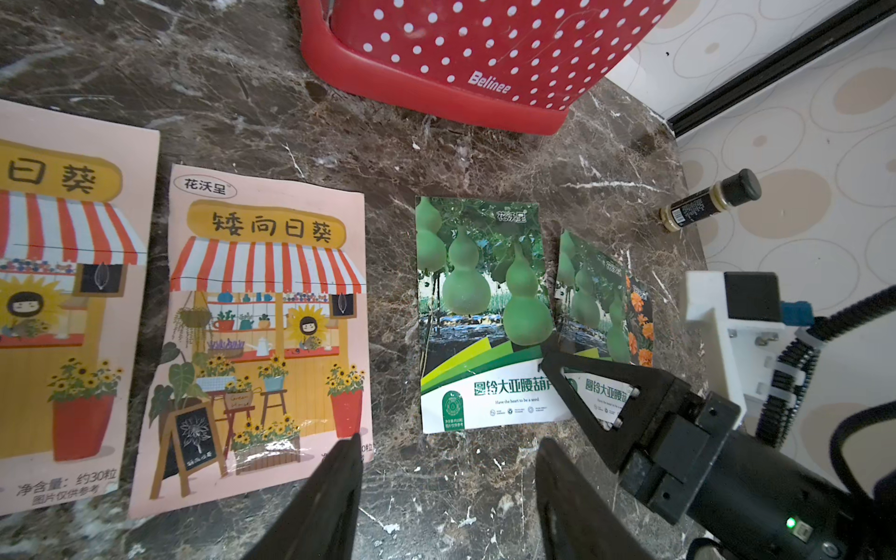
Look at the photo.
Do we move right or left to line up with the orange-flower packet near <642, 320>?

Right, as far as I can tell.

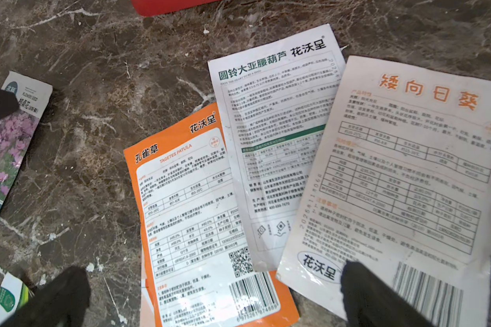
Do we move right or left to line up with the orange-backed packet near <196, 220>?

Left, as far as I can tell.

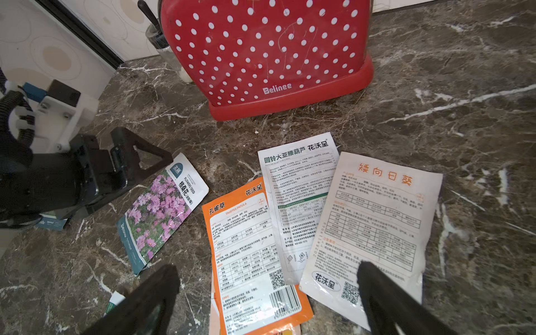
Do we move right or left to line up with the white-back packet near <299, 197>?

Right, as far as I can tell.

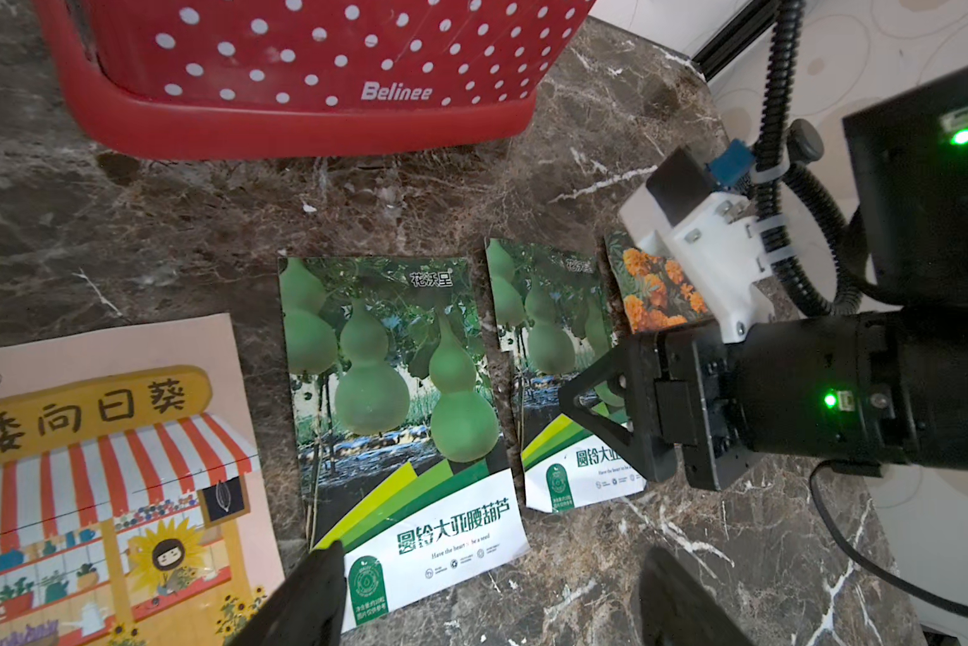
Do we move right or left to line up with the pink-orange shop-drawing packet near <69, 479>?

Left, as far as I can tell.

